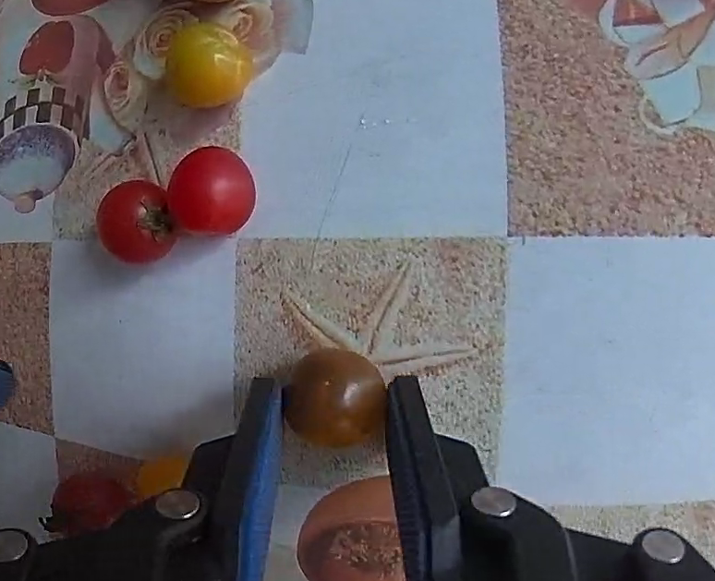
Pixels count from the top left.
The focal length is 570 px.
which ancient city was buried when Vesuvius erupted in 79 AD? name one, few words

Pompeii

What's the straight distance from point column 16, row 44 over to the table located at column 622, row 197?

19.8 centimeters

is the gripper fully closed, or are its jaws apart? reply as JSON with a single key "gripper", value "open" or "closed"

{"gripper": "open"}

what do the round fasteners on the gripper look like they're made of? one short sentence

They look like they're made of metal.

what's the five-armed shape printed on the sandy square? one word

starfish

